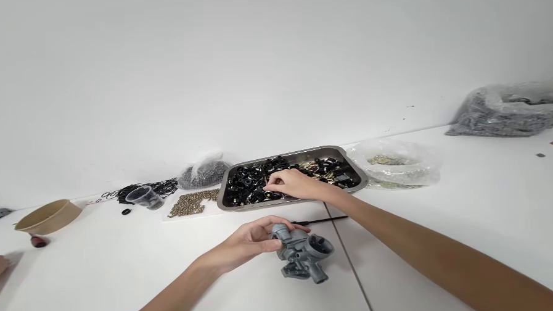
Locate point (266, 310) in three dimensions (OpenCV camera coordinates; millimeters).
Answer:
(-13, 275, 226)

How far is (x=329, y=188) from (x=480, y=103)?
0.46m

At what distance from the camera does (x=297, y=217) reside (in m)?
0.35

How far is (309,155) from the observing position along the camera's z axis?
555 mm

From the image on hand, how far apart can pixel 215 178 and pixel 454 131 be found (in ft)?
2.02

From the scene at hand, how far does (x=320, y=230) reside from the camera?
0.33 m

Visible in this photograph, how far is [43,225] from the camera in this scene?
505 mm

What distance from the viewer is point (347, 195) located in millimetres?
310

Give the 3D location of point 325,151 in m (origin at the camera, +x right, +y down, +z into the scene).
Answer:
(0.129, -0.011, 0.526)

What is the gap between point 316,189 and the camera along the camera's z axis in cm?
32.3

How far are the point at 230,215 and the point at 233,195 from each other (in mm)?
59

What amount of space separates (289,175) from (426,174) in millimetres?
237

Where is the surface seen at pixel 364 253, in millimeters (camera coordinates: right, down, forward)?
(130, 192, 275)

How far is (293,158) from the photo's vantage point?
0.56m

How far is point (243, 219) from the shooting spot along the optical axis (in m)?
0.40

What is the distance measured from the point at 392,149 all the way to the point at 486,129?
213 mm

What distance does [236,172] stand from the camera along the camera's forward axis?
50.6 centimetres
